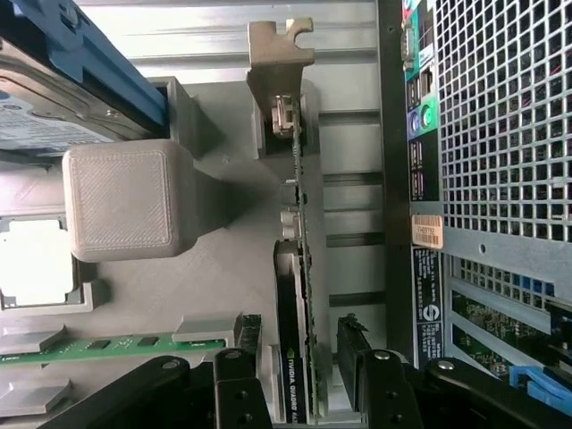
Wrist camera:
Length of the straight line joining the surface at (370, 265) and the thin flat black gpu card at (291, 380) in cm?
It comes to 10.3cm.
Which is further off, the surface at (475, 29) or the surface at (385, 28)?
That would be the surface at (385, 28).
What distance separates the surface at (385, 28) from the surface at (171, 345) in cm?
roughly 22.7cm
How far is the surface at (259, 407) located from the surface at (255, 382) in cm?
They're about 1.1cm apart.
The thin flat black gpu card at (291, 380): more than 30cm from the lens or not? (yes/no)
no
What's the distance from my viewpoint to the surface at (255, 382) in cm?
The surface at (255, 382) sits about 8.7cm away.
